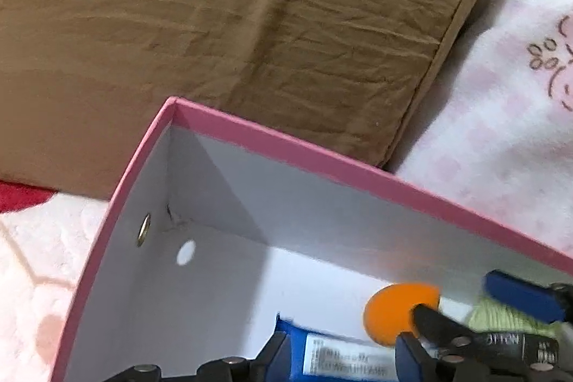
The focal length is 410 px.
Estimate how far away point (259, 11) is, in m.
0.144
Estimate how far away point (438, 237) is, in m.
0.210
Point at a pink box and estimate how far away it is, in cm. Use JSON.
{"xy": [263, 224], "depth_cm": 23.0}
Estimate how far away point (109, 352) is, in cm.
16.6
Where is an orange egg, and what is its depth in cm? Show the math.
Location: (387, 310)
Edges: (365, 327), (439, 294)
Size in the image = √((439 − 365)² + (327 − 294)²) = 81 px
Physical size ≈ 4.7 cm
Depth = focal length × physical size / size in the image = 410 × 4.7 / 81 = 23.8 cm
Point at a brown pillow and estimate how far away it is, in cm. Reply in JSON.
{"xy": [42, 45], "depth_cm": 14.0}
